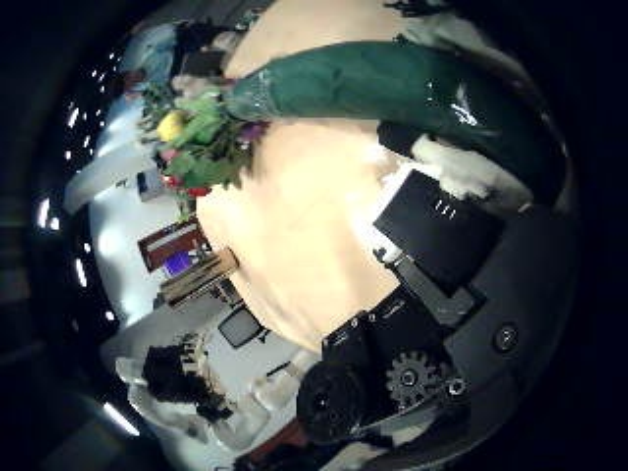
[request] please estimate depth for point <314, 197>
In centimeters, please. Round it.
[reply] 18 centimeters
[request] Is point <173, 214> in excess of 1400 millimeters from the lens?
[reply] Yes
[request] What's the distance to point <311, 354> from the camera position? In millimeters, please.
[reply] 468 millimeters
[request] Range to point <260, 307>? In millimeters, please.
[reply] 582 millimeters
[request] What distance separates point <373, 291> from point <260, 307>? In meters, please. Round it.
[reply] 0.56 meters
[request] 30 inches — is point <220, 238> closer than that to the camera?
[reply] Yes
